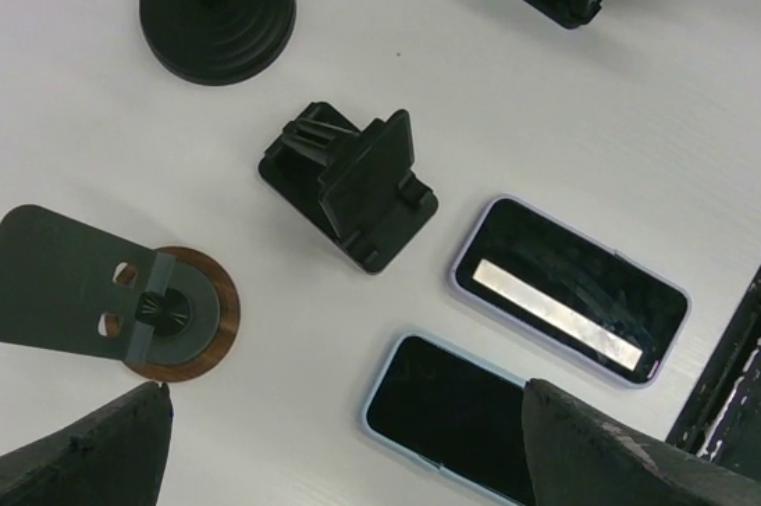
> Is the gripper's aim off the black folding phone stand at (335, 167) by no more than 1 inch?
Nope.
> Is the copper-rimmed disc at (192, 369) within a radius of 7 inches around the gripper fingertips?
Nope.
> How far back from the lens is the black folding phone stand at (335, 167)? No need to be exact.
13 inches.
